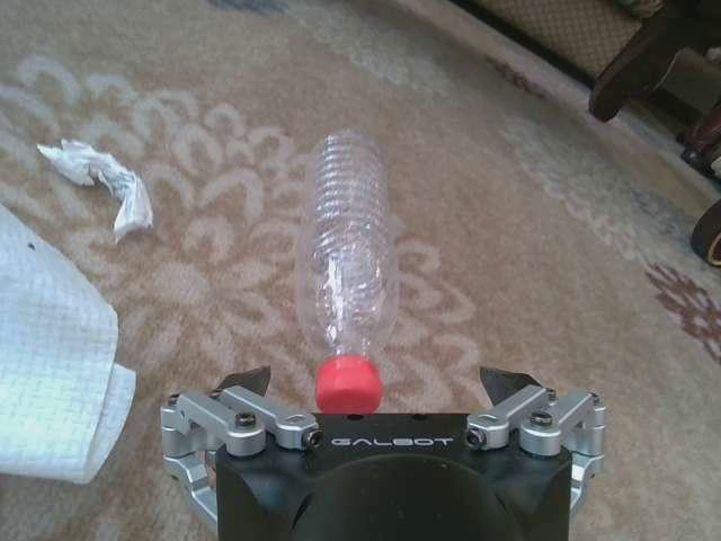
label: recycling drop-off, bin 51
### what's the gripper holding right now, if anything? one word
nothing

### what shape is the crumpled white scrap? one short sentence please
it's a thin, twisted strip with a bend in it.

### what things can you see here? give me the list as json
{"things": ["clear plastic bottle", "crumpled white scrap", "white textured sheet or bag", "patterned carpet", "dark furniture legs", "robot gripper"]}

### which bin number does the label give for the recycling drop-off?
bin 51

### how far away is the point at (299, 149) from the point at (425, 145)
Answer in cm. A rough figure will do.
Around 20 cm

